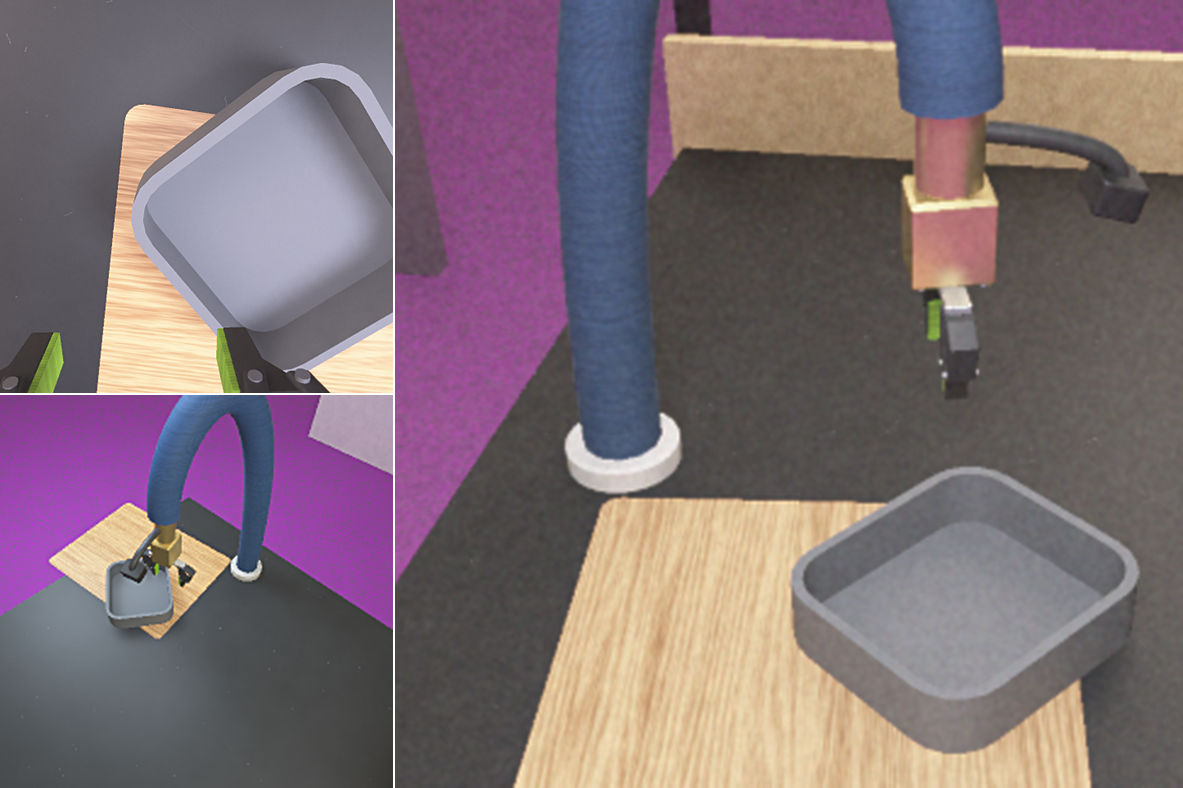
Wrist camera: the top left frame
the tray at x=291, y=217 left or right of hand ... right
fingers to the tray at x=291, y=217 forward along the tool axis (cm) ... 14.1
